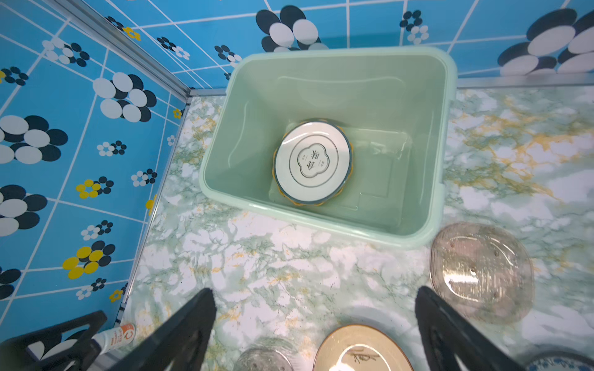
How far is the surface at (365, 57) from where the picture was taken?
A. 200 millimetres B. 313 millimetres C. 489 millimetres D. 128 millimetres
B
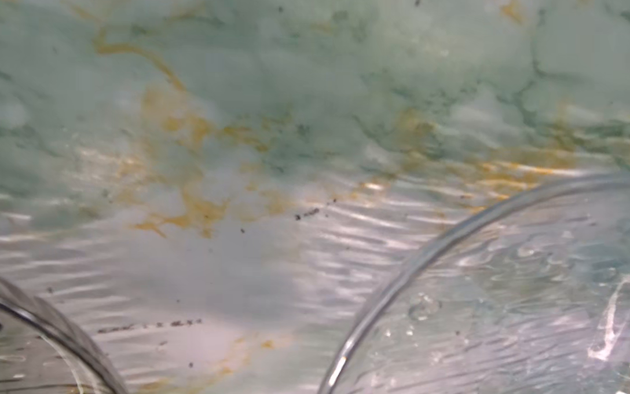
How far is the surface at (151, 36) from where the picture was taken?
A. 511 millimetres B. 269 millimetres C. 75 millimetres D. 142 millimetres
C
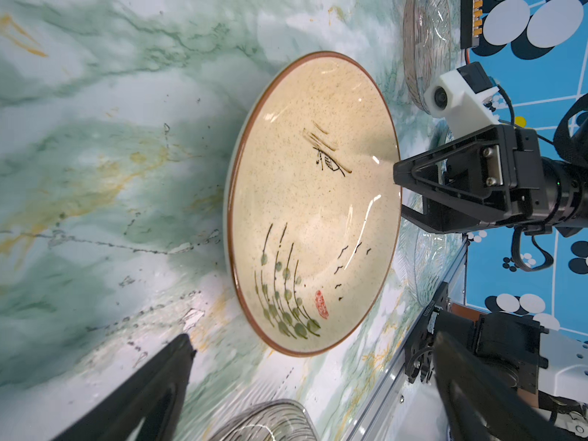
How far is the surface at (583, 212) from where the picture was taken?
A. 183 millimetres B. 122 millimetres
A
